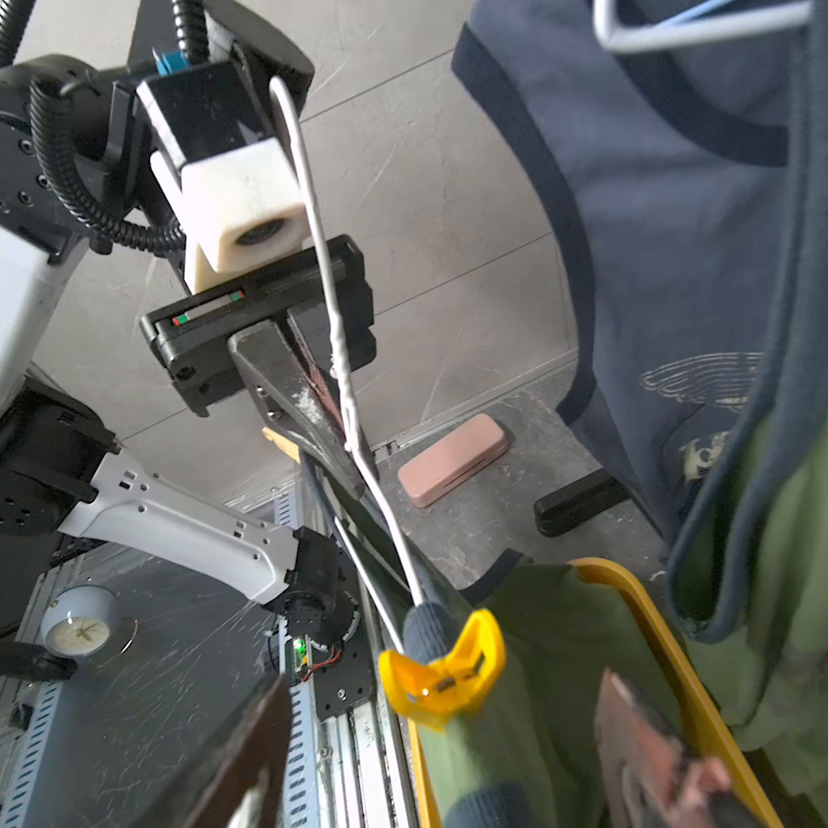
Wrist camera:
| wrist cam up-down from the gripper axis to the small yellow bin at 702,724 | 288 millimeters down. |
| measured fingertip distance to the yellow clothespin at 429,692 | 25 millimeters. |
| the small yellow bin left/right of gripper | Right. |
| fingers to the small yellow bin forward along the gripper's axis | 181 millimeters. |
